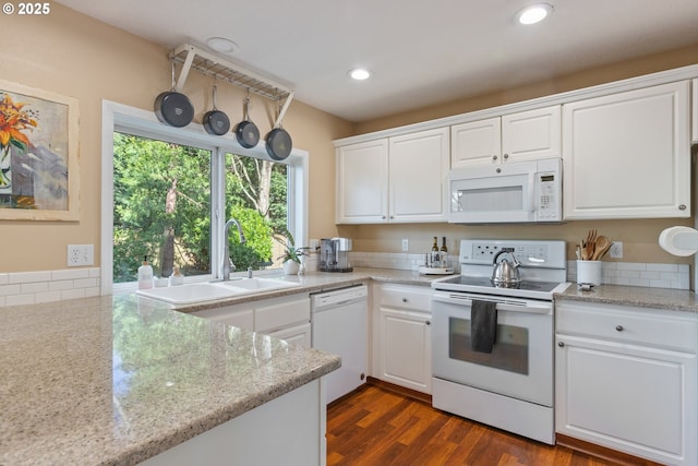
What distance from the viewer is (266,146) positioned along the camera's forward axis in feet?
8.91

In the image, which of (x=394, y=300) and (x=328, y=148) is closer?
(x=394, y=300)

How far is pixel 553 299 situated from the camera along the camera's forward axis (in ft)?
6.55

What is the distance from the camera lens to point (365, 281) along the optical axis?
2736mm

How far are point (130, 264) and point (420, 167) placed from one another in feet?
7.09

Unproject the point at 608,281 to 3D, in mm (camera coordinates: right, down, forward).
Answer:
(1707, 316, 2348)

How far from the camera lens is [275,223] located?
3068 mm

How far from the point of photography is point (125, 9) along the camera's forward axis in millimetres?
1761

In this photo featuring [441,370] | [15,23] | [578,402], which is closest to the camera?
[15,23]

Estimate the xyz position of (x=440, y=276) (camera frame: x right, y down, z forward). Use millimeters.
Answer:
(694, 333, 2717)

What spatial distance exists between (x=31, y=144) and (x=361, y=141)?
88.8 inches

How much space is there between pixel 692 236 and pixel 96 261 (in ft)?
10.2

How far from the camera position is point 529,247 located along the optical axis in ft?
8.39

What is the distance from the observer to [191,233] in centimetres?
249

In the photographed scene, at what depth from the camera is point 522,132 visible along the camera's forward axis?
242 centimetres

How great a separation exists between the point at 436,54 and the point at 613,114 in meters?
1.11

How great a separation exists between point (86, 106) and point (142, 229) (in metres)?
0.75

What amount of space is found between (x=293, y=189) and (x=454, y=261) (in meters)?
1.52

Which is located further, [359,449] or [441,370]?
[441,370]

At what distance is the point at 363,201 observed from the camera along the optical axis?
126 inches

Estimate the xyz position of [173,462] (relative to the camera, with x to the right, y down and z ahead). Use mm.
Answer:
(-321, 419, 652)

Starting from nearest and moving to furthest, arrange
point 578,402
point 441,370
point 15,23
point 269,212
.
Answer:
point 15,23 < point 578,402 < point 441,370 < point 269,212

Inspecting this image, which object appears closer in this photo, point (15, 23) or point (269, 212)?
point (15, 23)
